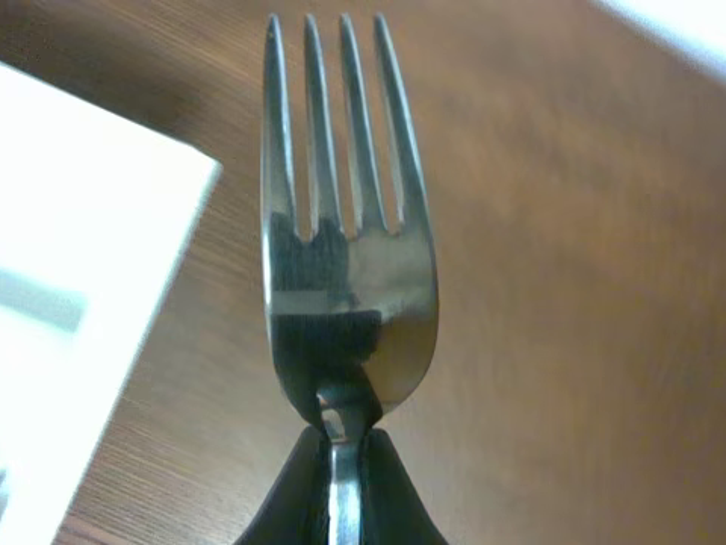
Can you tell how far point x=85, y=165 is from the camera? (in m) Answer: 0.203 m.
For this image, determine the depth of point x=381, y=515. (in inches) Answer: 2.4 in.
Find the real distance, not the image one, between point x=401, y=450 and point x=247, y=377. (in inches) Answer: 3.8 in.
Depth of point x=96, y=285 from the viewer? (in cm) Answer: 23.9 cm.
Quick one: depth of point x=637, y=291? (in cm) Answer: 30.7 cm.
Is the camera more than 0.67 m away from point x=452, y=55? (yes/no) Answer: No.
